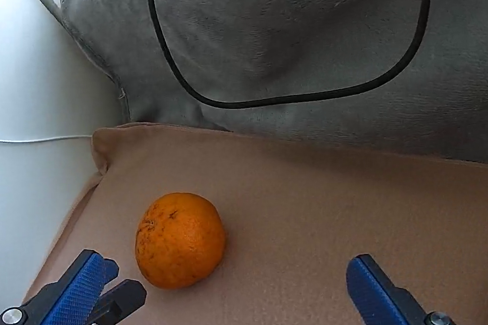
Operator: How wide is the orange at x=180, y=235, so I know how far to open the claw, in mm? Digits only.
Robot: 65
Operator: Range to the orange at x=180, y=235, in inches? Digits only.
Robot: 7.5
